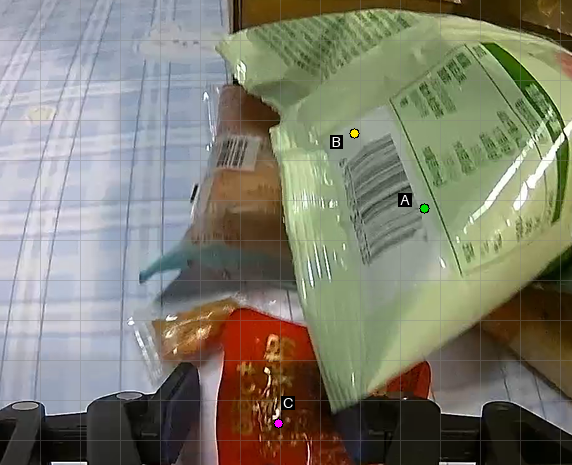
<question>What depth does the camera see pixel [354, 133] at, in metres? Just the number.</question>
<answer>0.136</answer>
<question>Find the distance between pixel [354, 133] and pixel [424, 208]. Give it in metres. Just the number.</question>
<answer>0.035</answer>
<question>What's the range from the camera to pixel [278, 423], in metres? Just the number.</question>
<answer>0.148</answer>
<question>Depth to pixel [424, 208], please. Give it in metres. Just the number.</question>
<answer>0.113</answer>
